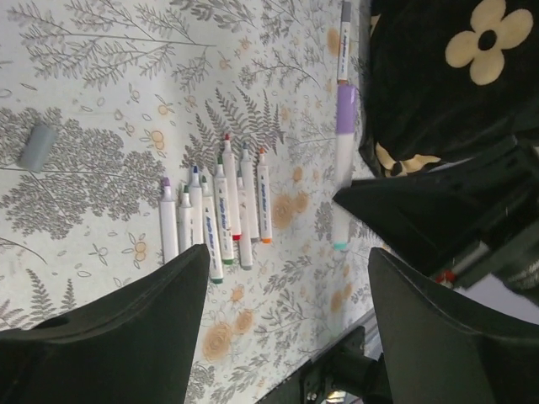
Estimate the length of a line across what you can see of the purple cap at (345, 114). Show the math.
Physical size ≈ 3.0 cm
Edges: (345, 133), (347, 85)
Size in pixels = √((347 - 345)² + (133 - 85)²) = 48 px
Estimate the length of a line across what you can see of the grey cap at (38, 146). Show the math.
Physical size ≈ 3.0 cm
Edges: (28, 170), (47, 127)
Size in pixels = √((47 - 28)² + (170 - 127)²) = 47 px
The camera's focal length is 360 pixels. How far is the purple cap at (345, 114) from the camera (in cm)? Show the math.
Depth = focal length · physical size / size in pixels = 360 · 3.0 / 48 = 22.5 cm
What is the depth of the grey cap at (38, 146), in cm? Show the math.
Depth = focal length · physical size / size in pixels = 360 · 3.0 / 47 = 23.0 cm
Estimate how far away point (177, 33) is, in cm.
31.8
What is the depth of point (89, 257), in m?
0.273
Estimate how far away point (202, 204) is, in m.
0.345
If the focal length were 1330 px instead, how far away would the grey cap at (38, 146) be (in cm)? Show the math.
Depth = focal length · physical size / size in pixels = 1330 · 3.0 / 47 = 84.9 cm
